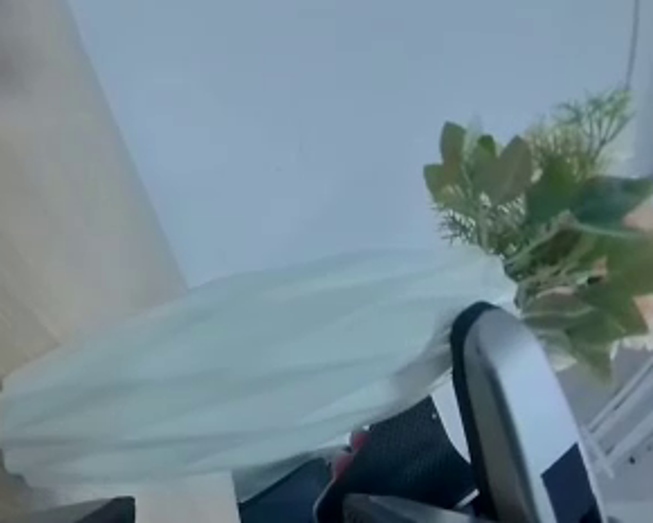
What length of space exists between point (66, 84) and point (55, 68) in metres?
0.02

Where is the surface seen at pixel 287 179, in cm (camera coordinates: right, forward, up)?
(-6.9, 64.2, 15.4)

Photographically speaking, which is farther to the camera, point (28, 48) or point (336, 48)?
point (336, 48)

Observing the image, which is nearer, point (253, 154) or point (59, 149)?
point (59, 149)

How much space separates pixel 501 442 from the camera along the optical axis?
0.08 meters

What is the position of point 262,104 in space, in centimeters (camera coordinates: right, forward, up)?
(-9.5, 55.3, 26.1)

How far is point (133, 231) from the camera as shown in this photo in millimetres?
376

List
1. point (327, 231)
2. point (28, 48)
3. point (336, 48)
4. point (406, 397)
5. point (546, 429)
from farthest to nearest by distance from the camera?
point (327, 231)
point (336, 48)
point (28, 48)
point (406, 397)
point (546, 429)

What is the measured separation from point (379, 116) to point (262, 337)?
643mm

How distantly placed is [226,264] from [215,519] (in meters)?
0.48

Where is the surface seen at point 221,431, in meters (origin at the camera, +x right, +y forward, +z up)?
(-0.029, 0.086, -0.049)

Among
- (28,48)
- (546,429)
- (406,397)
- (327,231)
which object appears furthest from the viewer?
(327,231)

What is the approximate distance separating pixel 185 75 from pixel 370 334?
533 millimetres

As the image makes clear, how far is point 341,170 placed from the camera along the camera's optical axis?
2.241 ft

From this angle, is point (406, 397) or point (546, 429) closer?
point (546, 429)

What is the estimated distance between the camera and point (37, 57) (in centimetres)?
21.3

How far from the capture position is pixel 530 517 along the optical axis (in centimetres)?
7.5

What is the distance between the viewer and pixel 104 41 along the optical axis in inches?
15.64

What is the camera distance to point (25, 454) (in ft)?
0.24

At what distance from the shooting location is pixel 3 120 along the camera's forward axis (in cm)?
14.4

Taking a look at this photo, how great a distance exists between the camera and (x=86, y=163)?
276 mm

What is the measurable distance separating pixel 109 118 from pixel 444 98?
60.8cm

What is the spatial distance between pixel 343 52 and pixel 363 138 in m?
0.16
